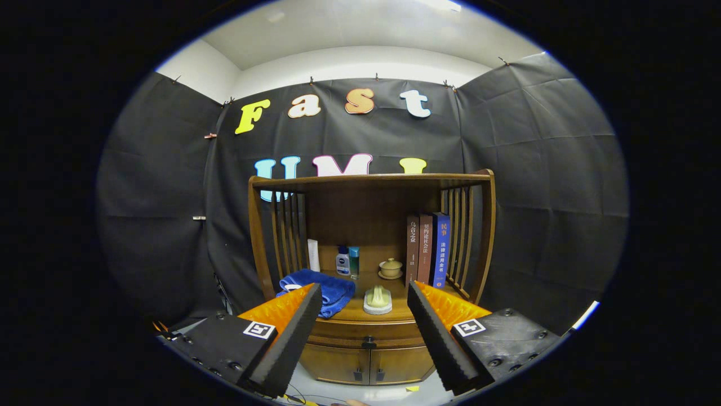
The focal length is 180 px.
the spot at <370, 171> depth (centimeters)	101.7
greater camera distance (the spot at <377, 115>, the white tube at <313, 255>)	spot at <377, 115>
the saucer at <391, 277> camera depth (centimeters)	60.2
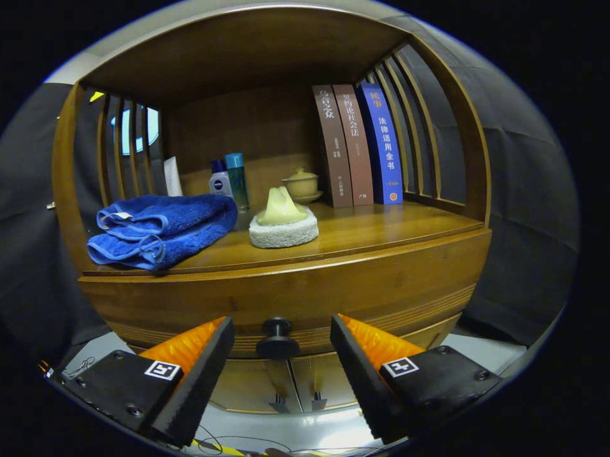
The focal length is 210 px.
the spot at <426, 286> depth (centimeters)	17.5
greater camera distance (the saucer at <309, 199>, the white sponge at <283, 230>)	saucer
the folded blue towel at <159, 230> camera depth (centimeters)	17.8
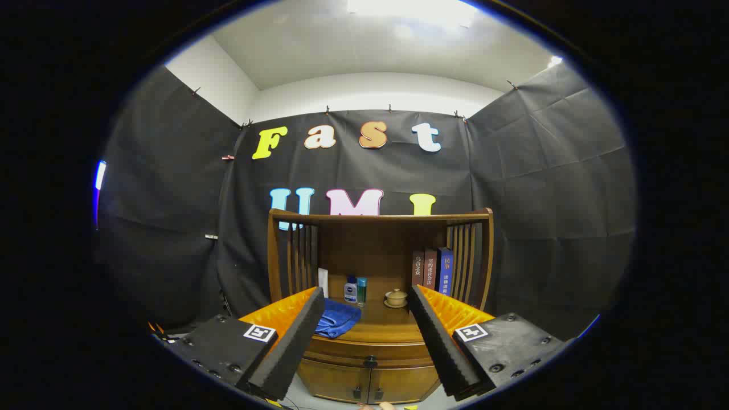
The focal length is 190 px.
the drawer at <370, 349> depth (centimeters)	34.6
greater camera distance (the lidded cup at <396, 298>, the blue cloth at <337, 319>)	lidded cup
the square black-and-white marker at <259, 333> camera depth (centimeters)	5.7
